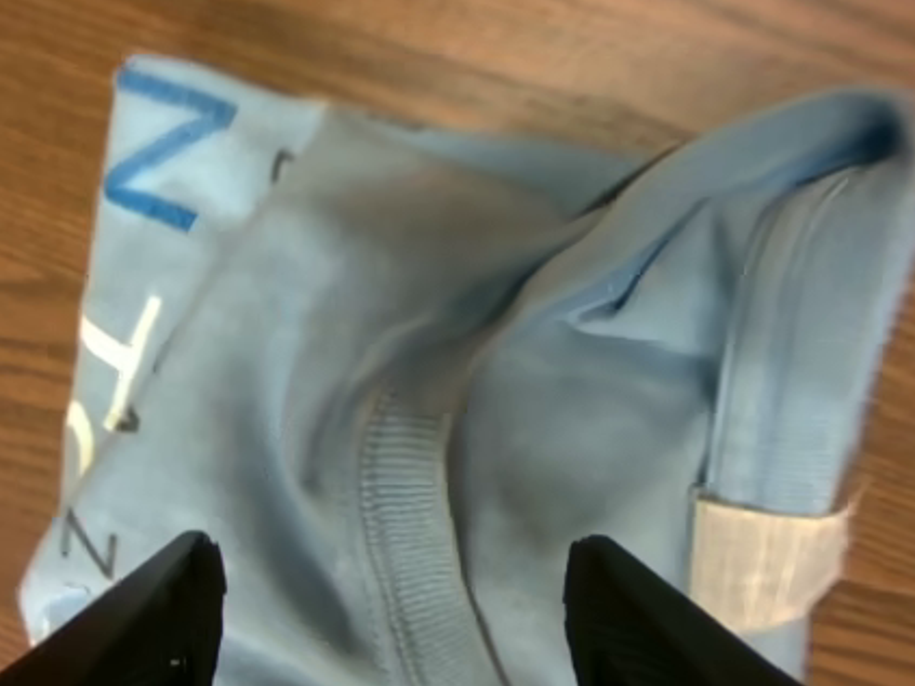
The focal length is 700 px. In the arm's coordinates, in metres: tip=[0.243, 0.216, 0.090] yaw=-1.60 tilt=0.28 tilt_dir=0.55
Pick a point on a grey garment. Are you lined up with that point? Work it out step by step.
Grey garment: at (472, 358)
Going straight down, the gripper lands at: (440, 406)
Offset right in the image ≈ 0.007 m
Offset up in the image ≈ 0.010 m
Image right, in the arm's axes = (cos(yaw), sin(yaw)) = (cos(-1.60), sin(-1.60)) = (-0.029, -1.000)
Image up, in the arm's axes = (-sin(yaw), cos(yaw)) = (1.000, -0.029)
Move = offset right × image right + offset up × image up = 0.007 × (-0.029, -1.000) + 0.010 × (1.000, -0.029) = (0.010, -0.007) m
Target = tip + move = (0.243, 0.216) + (0.010, -0.007) = (0.253, 0.209) m
Distance to move = √(0.010² + (-0.007)²) = 0.012 m
Lined up (within 0.02 m)? 0.012 < 0.02, so yes
